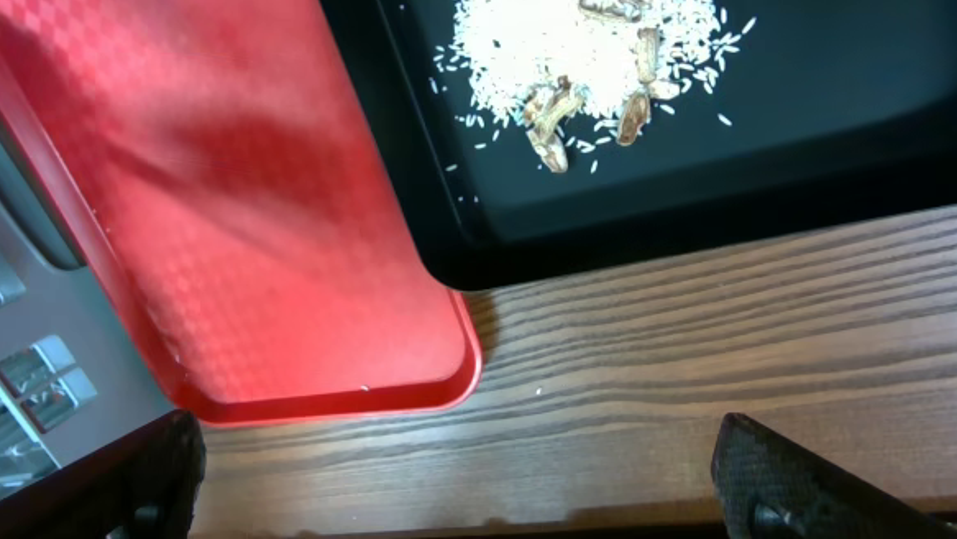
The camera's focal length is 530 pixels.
1. Which is more near to the fingers, the red tray near (151, 53) or the black tray near (851, 96)?
black tray
